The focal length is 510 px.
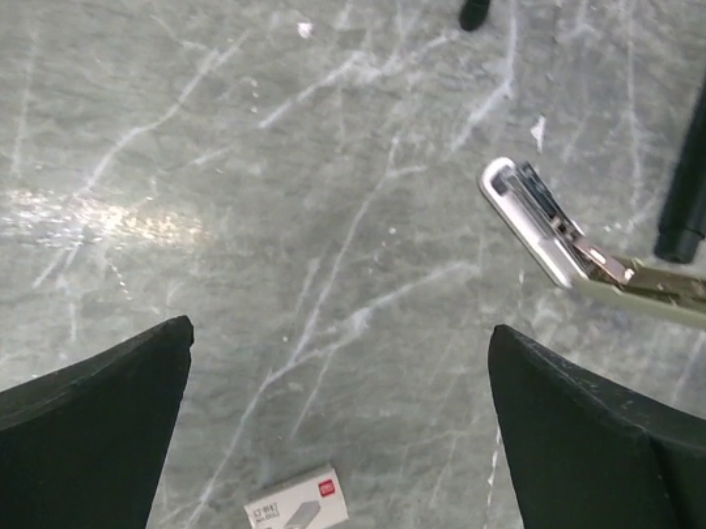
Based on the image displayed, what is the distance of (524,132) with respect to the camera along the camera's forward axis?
0.36m

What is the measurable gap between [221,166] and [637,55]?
0.33m

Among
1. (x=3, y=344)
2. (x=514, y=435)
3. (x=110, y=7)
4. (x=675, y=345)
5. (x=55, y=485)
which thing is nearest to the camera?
(x=55, y=485)

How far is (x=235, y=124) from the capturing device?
301 mm

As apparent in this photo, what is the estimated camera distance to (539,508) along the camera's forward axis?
0.11 metres

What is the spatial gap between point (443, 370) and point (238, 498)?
0.15m

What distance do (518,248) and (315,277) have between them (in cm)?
14.6

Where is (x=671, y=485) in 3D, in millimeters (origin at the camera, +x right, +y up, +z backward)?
(39, -27, -61)

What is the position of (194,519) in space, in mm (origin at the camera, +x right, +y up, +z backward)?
(-89, -143, -283)

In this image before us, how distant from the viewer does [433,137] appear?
1.114 feet

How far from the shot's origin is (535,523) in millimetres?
108

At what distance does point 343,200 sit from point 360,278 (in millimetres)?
50

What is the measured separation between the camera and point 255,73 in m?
0.31

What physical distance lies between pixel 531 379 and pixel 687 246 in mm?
335

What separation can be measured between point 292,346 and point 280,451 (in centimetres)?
6.2

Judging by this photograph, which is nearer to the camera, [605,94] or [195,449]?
[195,449]

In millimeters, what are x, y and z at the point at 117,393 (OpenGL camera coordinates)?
(-49, -27, -105)

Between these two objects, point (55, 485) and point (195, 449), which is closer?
point (55, 485)

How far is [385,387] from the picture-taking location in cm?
32.1

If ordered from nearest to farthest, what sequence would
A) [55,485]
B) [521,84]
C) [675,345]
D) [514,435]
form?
[55,485] → [514,435] → [521,84] → [675,345]

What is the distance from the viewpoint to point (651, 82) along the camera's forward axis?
1.312 ft

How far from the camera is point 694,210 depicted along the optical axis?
0.37m

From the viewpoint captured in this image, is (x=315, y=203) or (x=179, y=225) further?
(x=315, y=203)
